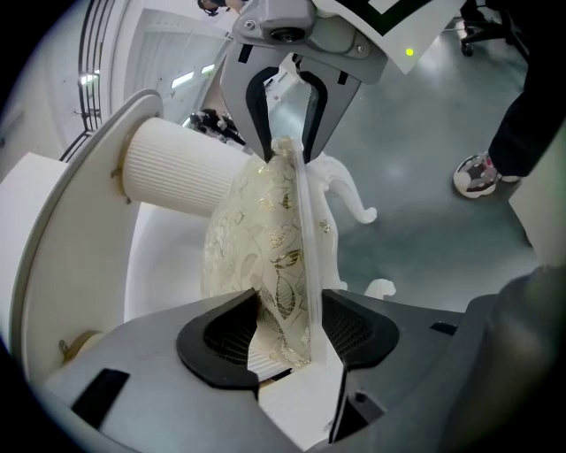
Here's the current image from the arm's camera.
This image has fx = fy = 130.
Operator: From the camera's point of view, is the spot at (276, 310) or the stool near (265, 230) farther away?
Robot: the stool near (265, 230)
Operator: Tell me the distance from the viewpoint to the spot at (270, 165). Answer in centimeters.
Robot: about 11.7 cm
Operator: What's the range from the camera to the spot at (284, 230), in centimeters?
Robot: about 9.9 cm
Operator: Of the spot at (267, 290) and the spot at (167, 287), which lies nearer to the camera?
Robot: the spot at (267, 290)
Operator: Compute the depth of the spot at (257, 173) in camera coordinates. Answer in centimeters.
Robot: about 12.1 cm
